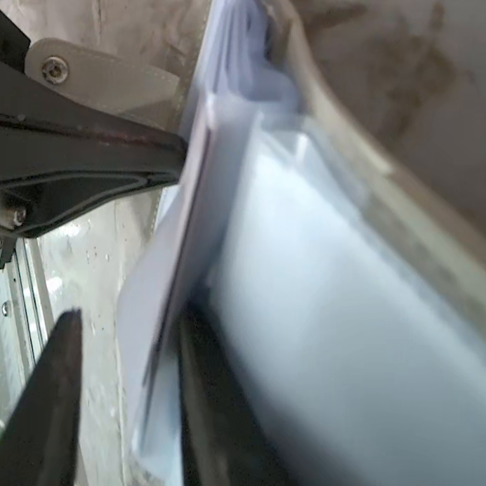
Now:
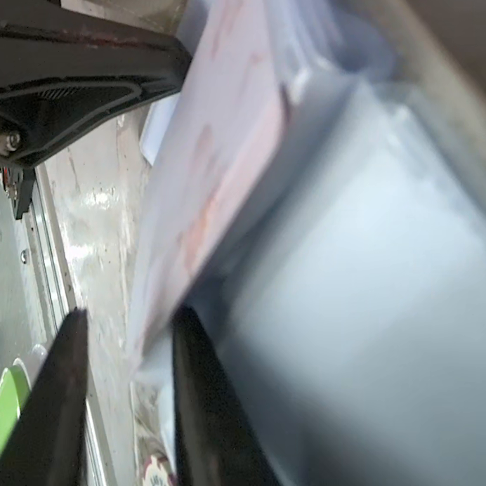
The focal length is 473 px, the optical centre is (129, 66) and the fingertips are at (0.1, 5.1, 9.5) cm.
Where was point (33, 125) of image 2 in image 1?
[38, 201]
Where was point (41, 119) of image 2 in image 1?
[46, 195]
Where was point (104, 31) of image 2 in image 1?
[116, 128]
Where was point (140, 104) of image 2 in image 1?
[142, 190]
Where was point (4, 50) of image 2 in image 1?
[23, 143]
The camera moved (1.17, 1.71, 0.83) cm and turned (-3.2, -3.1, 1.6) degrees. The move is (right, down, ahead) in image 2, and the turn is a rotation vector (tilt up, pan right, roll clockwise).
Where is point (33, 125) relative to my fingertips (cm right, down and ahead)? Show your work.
Match in image 1: (38, 201)
Lens distortion: small, but non-square pixels can throw off triangulation
Depth by eye ~ 15.7 cm
Right of the camera ~ -3.2 cm
Down from the camera ~ 1.8 cm
Offset = (right, down, depth) - fingertips = (-3.2, 1.8, 15.7) - (0.1, 5.1, 9.5) = (-3.3, -3.3, 6.2) cm
Between the fingers? no
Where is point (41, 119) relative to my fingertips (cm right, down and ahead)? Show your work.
Match in image 1: (46, 195)
Lens distortion: small, but non-square pixels can throw off triangulation
Depth by eye ~ 15.8 cm
Right of the camera ~ -2.9 cm
Down from the camera ~ 1.6 cm
Offset = (right, down, depth) - fingertips = (-2.9, 1.6, 15.8) - (0.1, 5.1, 9.5) = (-3.0, -3.5, 6.3) cm
Between the fingers? no
